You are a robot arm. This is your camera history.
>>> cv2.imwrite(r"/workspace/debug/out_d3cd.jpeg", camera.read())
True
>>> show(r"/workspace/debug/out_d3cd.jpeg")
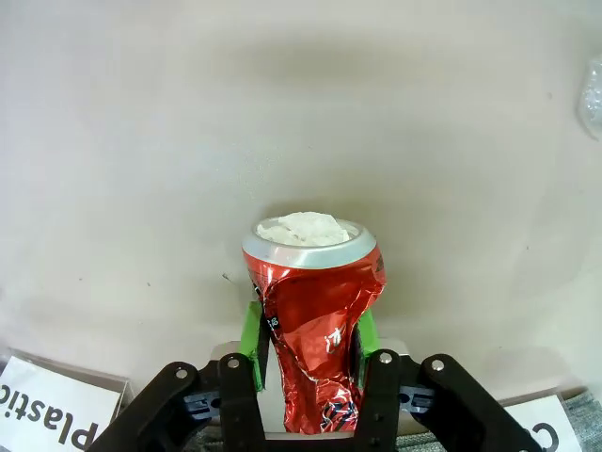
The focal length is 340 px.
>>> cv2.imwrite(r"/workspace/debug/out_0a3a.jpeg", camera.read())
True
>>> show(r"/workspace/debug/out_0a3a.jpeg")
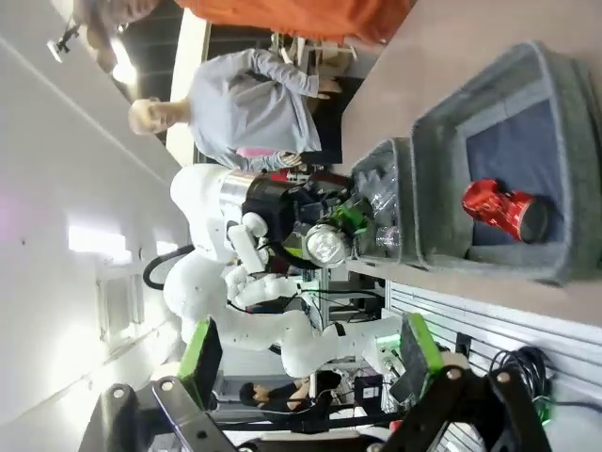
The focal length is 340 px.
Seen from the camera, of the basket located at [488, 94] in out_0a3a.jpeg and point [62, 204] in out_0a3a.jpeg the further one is point [62, 204] in out_0a3a.jpeg.
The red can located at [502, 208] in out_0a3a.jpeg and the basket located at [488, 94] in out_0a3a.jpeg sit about 5.7 inches from each other.
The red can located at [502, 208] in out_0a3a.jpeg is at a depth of 13.4 inches.
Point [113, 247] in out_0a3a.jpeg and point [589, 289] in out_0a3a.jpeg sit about 130.2 inches from each other.
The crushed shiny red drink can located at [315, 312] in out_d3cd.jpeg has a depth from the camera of 4.8 inches.
